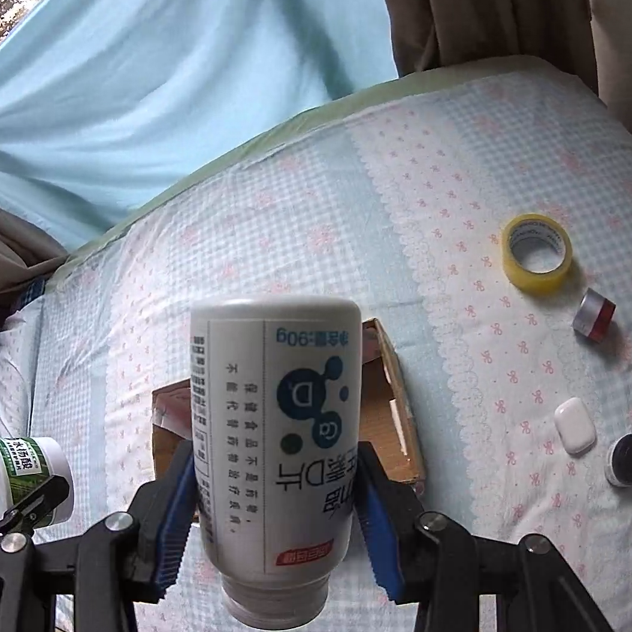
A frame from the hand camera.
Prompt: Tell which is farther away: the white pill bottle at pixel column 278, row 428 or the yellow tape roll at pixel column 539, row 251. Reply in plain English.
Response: Of the white pill bottle at pixel column 278, row 428 and the yellow tape roll at pixel column 539, row 251, the camera is farther from the yellow tape roll.

